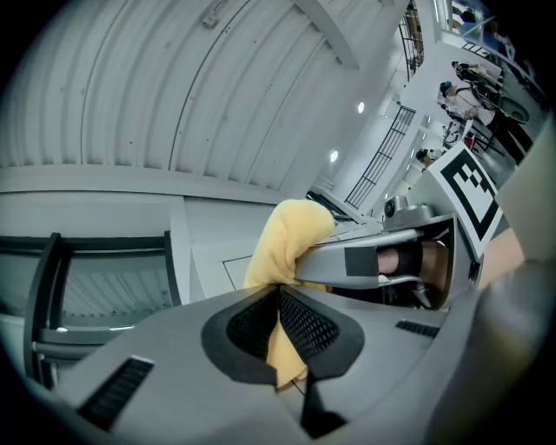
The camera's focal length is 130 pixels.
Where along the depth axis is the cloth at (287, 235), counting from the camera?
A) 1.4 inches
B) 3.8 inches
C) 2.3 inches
B) 3.8 inches
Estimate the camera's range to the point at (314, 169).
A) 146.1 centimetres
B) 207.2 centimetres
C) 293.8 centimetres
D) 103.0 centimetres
A) 146.1 centimetres
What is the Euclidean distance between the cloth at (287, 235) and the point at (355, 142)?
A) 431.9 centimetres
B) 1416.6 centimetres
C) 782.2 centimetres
C) 782.2 centimetres
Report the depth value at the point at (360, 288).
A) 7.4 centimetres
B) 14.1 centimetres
A) 7.4 centimetres
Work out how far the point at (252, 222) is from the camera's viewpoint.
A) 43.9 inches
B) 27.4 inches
A) 43.9 inches
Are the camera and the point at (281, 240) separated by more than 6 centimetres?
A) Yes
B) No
A) Yes
